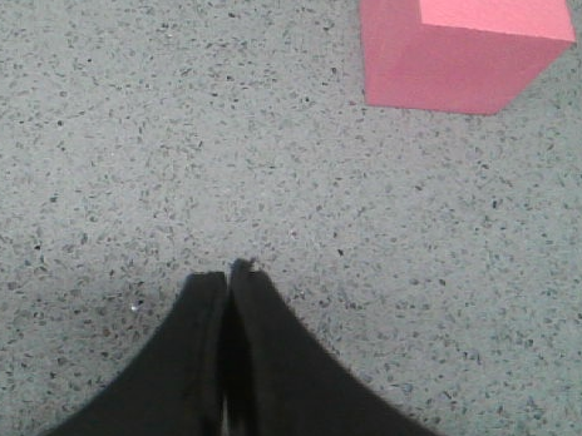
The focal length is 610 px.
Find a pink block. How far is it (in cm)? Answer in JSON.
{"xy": [465, 18], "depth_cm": 22.4}
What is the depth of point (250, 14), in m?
0.282
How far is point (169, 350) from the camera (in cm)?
8.7
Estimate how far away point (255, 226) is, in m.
0.240
